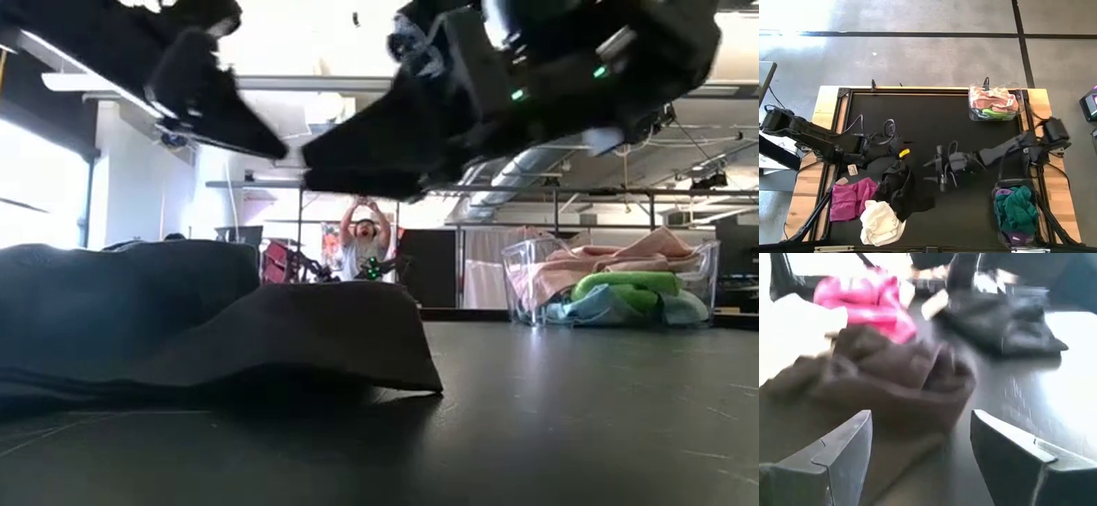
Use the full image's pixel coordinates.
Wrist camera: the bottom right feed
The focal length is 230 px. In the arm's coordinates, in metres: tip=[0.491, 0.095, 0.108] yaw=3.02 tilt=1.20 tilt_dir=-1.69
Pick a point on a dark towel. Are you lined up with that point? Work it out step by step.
Dark towel: pixel (897, 379)
Spot straight below the gripper: (912, 501)
Gap right in the image ~ -0.013 m
Gap up in the image ~ 0.088 m
Image right, in the arm's axes = (cos(yaw), sin(yaw)) = (cos(3.02), sin(3.02)) = (-0.993, 0.121)
Image up, in the arm's axes = (-sin(yaw), cos(yaw)) = (-0.121, -0.993)
Move = gap right * image right + gap up * image up = -0.013 * (-0.993, 0.121) + 0.088 * (-0.121, -0.993) = (0.002, -0.089) m
New position = tip + move = (0.491, 0.095) + (0.002, -0.089) = (0.493, 0.006) m
Distance to move = sqrt(0.002**2 + (-0.089)**2) = 0.089 m
Lined up (within 0.02 m)? 0.089 >= 0.02, so no
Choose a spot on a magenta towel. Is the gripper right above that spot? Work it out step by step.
Magenta towel: pixel (865, 296)
Spot straight below the gripper: (912, 501)
Gap right in the image ~ -0.065 m
Gap up in the image ~ 0.281 m
Image right, in the arm's axes = (cos(yaw), sin(yaw)) = (cos(3.02), sin(3.02)) = (-0.993, 0.121)
Image up, in the arm's axes = (-sin(yaw), cos(yaw)) = (-0.121, -0.993)
Move = gap right * image right + gap up * image up = -0.065 * (-0.993, 0.121) + 0.281 * (-0.121, -0.993) = (0.031, -0.287) m
New position = tip + move = (0.491, 0.095) + (0.031, -0.287) = (0.522, -0.192) m
Distance to move = sqrt(0.031**2 + (-0.287)**2) = 0.289 m
Lined up (within 0.02 m)? 0.289 >= 0.02, so no
